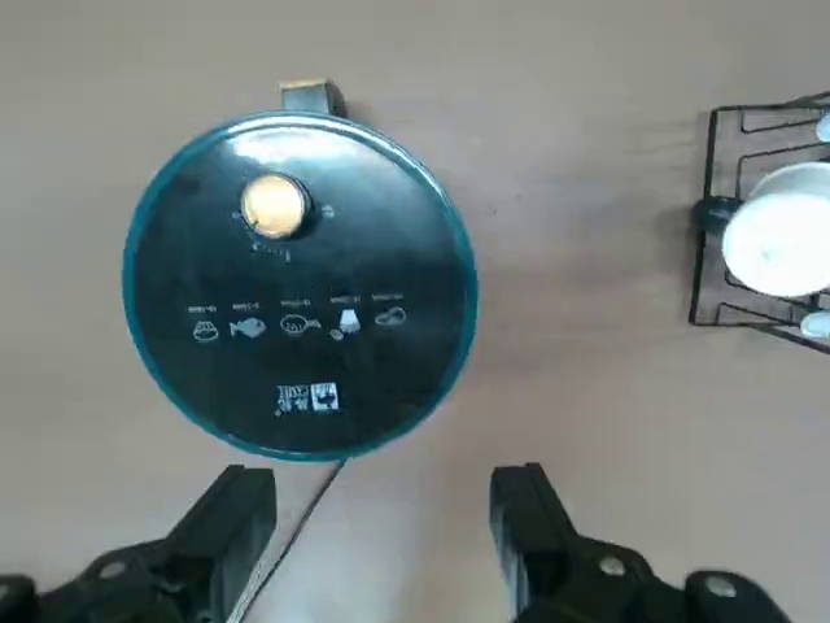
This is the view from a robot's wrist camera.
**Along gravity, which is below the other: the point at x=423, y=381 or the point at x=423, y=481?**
the point at x=423, y=481

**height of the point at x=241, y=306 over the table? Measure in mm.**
259 millimetres

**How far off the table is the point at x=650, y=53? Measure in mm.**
0 millimetres

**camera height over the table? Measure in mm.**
543 millimetres

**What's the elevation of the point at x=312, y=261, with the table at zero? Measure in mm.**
259 millimetres

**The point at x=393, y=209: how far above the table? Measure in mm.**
257 millimetres

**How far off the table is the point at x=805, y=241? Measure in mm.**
151 millimetres

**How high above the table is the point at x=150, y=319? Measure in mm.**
258 millimetres

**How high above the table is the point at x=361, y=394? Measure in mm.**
259 millimetres

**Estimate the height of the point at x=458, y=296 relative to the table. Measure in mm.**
257 millimetres

